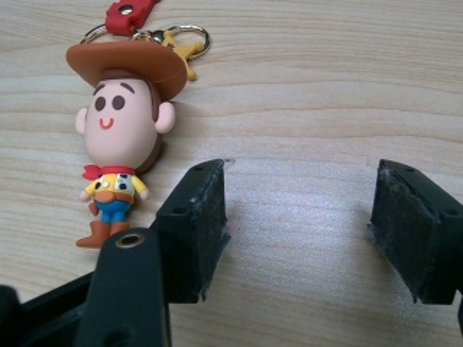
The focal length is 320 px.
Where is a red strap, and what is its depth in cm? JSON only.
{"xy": [122, 23], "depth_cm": 15.3}
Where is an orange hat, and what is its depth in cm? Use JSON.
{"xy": [139, 57], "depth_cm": 10.8}
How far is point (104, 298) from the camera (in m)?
0.050
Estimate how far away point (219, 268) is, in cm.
10.3
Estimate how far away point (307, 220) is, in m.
0.111
